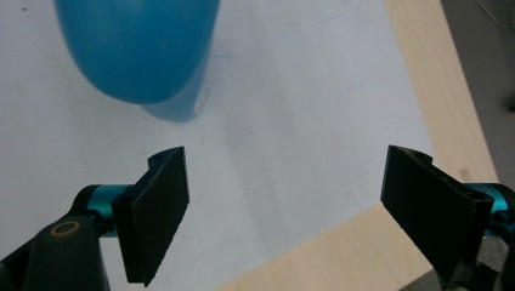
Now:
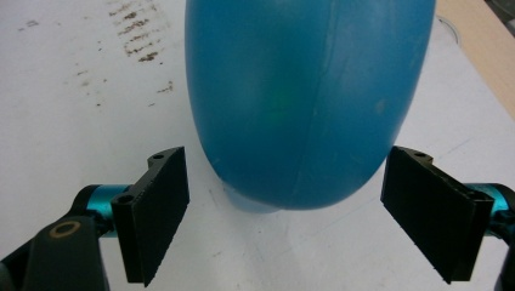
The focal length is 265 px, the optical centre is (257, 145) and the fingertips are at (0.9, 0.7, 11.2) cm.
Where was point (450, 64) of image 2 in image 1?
[366, 12]
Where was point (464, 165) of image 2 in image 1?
[359, 101]
